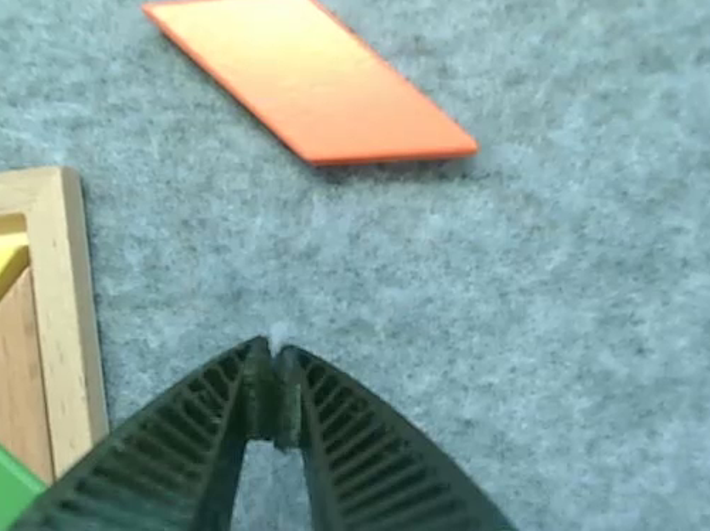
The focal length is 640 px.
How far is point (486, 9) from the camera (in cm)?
13.6
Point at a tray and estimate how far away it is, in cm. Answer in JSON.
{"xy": [67, 278], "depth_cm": 13.8}
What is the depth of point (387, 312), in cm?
13.9
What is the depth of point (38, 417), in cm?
14.0
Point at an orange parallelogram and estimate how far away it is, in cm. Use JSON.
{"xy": [309, 74], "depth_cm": 13.1}
